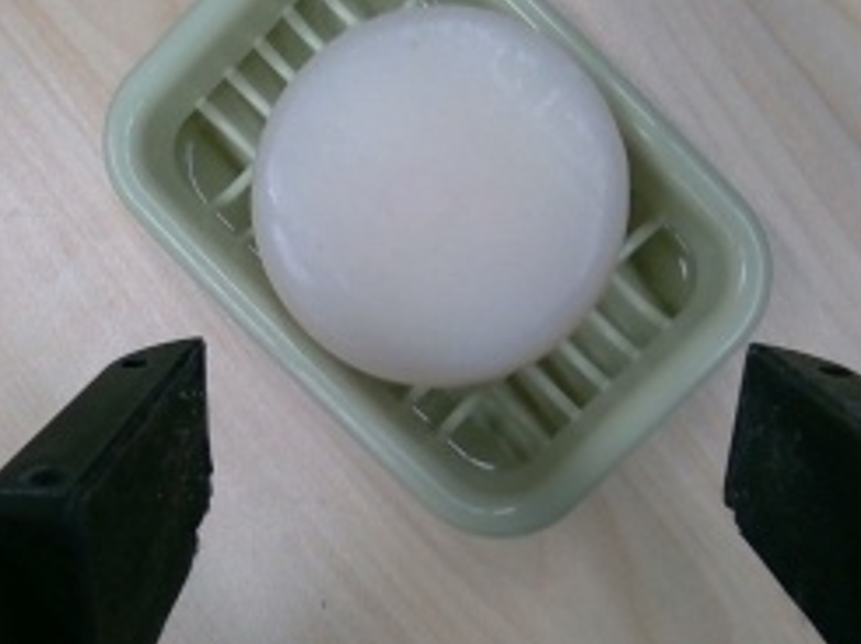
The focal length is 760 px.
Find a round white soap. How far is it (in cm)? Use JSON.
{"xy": [439, 194], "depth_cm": 12.5}
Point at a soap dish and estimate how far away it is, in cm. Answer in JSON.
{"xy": [502, 449], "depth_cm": 16.4}
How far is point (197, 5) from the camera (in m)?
0.147
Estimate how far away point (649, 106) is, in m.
0.145
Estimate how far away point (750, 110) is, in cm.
17.2
